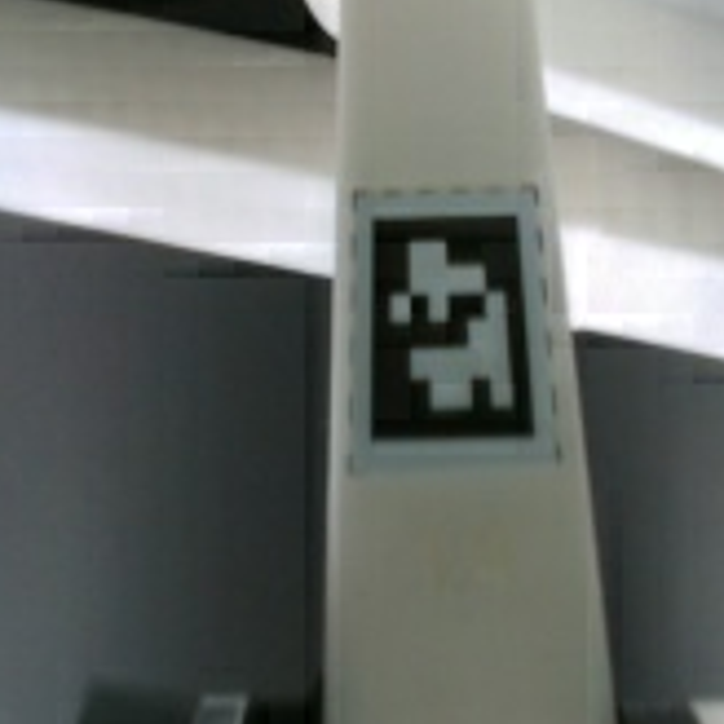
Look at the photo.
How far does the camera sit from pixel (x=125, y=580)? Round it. Maybe 0.35 m.
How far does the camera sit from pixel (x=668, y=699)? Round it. Maybe 0.32 m.
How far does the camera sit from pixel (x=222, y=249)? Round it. Maybe 0.20 m.
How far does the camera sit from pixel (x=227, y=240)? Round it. Maybe 0.20 m.
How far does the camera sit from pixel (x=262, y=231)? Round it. Maybe 0.20 m.
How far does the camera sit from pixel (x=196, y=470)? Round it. Maybe 0.30 m.
